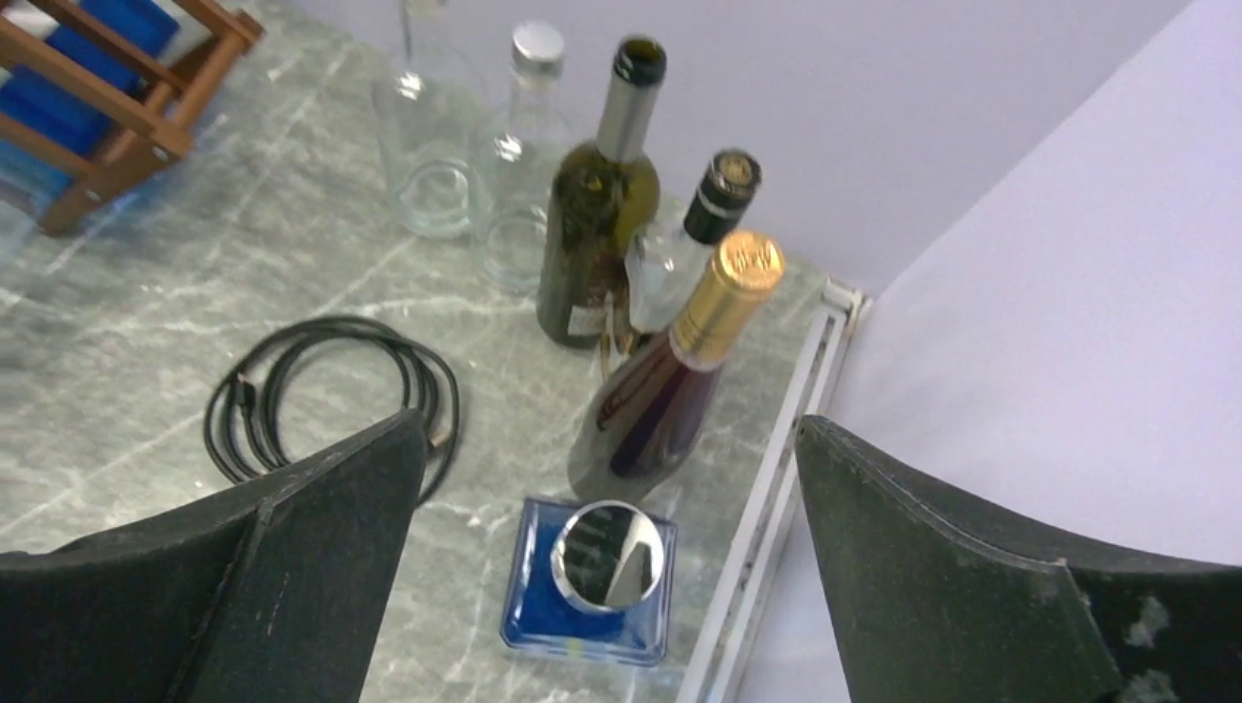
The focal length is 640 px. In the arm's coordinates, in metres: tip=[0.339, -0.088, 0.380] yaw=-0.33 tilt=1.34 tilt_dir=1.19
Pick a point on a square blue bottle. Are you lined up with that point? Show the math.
Square blue bottle: at (586, 586)
Going straight down, the gripper lands at: (526, 592)
Error right in the image ≈ 0.007 m
Error up in the image ≈ -0.027 m
Image right, in the arm's axes = (cos(yaw), sin(yaw)) = (cos(-0.33), sin(-0.33)) = (0.946, -0.324)
Image up, in the arm's axes = (-sin(yaw), cos(yaw)) = (0.324, 0.946)
Move = error right × image right + error up × image up = 0.007 × (0.946, -0.324) + (-0.027) × (0.324, 0.946) = (-0.002, -0.028) m
New position = tip + move = (0.339, -0.088) + (-0.002, -0.028) = (0.337, -0.116) m
Distance to move = √((-0.002)² + (-0.028)²) = 0.028 m
Lined up (within 0.02 m)? 0.028 ≥ 0.02, so no
